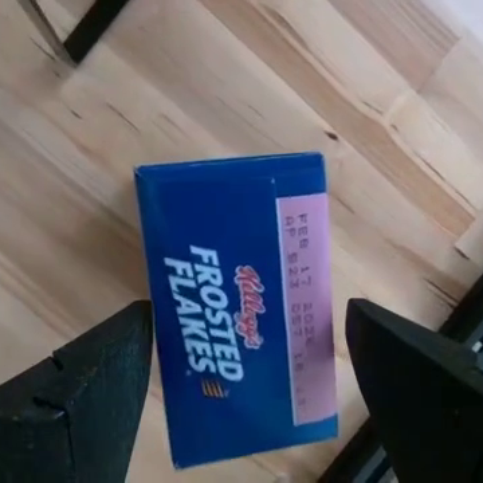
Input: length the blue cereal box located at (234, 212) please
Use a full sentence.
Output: The span of the blue cereal box located at (234, 212) along its longest direction is 7.0 cm.
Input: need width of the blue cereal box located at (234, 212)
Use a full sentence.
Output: For the blue cereal box located at (234, 212), the width is 4.1 cm.
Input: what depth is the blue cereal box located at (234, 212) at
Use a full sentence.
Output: The blue cereal box located at (234, 212) appears at a camera distance of 9.5 cm.
